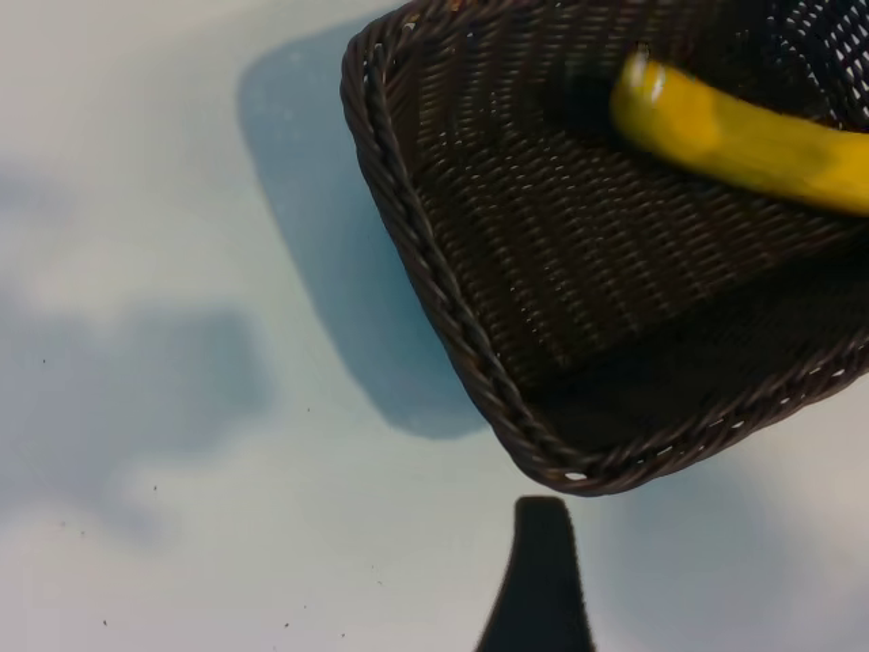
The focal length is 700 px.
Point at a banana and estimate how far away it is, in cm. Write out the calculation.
Location: (740, 136)
Edge pixels: (729, 183), (757, 107)
Span in the image = sqrt((757 - 729)^2 + (183 - 107)^2) = 81 px
Real span: about 4.1 cm
Depth = focal length * real span / span in the image = 700 * 4.1 / 81 = 35.4 cm
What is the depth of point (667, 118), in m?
0.364
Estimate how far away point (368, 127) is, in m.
0.271
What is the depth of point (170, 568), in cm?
30.1
